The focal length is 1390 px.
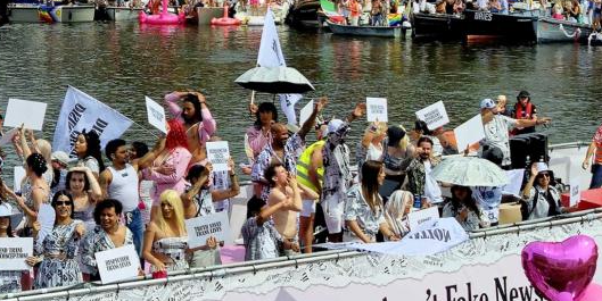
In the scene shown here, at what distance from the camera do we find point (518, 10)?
157 ft

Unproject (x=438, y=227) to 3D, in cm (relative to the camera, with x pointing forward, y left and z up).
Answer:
(1032, -102, -58)

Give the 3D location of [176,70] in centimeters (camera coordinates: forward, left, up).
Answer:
(3985, 356, 229)

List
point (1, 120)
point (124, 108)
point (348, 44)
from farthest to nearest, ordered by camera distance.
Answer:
point (348, 44) > point (124, 108) > point (1, 120)

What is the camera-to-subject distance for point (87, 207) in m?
11.4

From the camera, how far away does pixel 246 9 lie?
56987 millimetres

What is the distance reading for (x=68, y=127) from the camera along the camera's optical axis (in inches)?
547

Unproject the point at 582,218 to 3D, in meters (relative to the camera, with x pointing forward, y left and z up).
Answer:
(11.20, -2.27, -0.55)

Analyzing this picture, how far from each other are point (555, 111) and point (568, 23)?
1538 cm

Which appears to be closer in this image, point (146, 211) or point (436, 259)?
point (436, 259)

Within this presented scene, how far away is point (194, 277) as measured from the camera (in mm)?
9491

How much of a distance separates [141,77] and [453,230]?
28.7 metres

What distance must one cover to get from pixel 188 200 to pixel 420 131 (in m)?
4.55

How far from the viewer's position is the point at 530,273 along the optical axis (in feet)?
30.8

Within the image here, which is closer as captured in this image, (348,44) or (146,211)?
(146,211)

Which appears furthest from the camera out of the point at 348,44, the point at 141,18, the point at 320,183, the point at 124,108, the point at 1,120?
the point at 141,18

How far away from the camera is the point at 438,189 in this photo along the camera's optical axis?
13.3 meters

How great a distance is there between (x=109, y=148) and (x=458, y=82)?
81.4ft

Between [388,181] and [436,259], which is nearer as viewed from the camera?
[436,259]

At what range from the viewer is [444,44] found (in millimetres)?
46933

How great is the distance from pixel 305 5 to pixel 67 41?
32.1 feet

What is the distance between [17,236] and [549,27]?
36821 mm

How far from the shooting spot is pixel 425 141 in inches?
531
